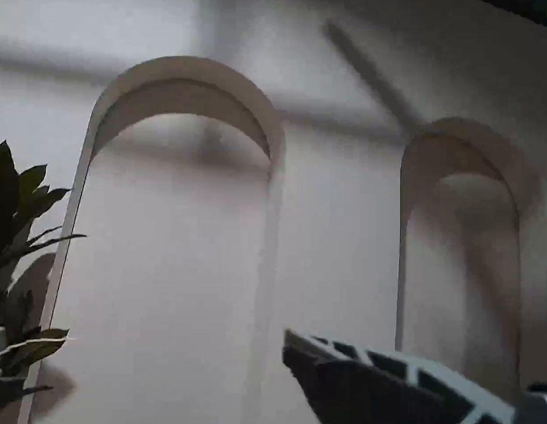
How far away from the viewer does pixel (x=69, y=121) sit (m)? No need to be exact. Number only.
1.6
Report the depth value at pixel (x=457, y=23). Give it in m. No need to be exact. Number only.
2.3
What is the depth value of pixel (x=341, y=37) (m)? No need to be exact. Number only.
2.1
